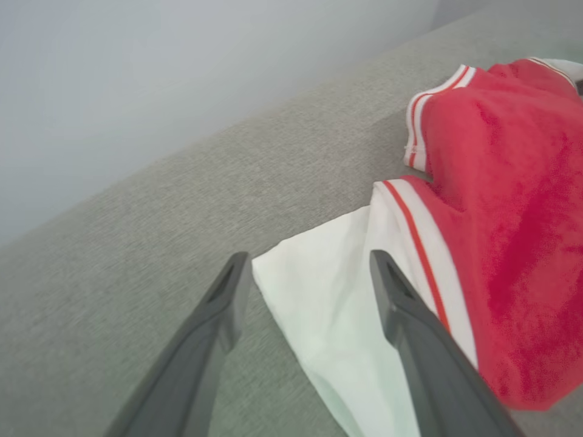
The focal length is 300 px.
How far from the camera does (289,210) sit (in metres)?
0.220

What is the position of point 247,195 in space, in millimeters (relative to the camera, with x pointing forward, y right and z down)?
(229, -33, -17)

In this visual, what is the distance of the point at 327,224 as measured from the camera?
0.210 metres

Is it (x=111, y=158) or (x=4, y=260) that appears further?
(x=111, y=158)

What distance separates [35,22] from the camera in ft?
0.800

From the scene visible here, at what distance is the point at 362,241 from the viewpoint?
0.199m

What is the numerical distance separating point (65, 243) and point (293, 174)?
0.555ft

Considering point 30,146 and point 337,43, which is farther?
point 337,43

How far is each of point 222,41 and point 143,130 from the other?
5.65 inches

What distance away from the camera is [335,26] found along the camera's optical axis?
404 mm

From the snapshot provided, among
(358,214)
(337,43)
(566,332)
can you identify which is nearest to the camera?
(566,332)

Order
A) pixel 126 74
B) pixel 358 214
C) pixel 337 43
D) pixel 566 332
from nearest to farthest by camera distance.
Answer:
pixel 566 332 < pixel 358 214 < pixel 126 74 < pixel 337 43

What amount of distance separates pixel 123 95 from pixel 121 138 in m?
0.057

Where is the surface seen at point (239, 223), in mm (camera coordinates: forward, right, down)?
(217, -37, 4)

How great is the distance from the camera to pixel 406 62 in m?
0.316

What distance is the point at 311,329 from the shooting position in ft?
0.575

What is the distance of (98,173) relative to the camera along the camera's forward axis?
38.8 cm

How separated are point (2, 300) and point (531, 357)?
320 mm

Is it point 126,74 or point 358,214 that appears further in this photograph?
point 126,74

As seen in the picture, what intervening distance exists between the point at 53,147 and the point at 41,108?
50 millimetres

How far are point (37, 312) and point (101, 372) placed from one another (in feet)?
0.207

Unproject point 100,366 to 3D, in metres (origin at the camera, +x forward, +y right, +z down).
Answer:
(0.174, -0.107, 0.083)

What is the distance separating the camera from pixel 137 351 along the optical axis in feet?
0.581
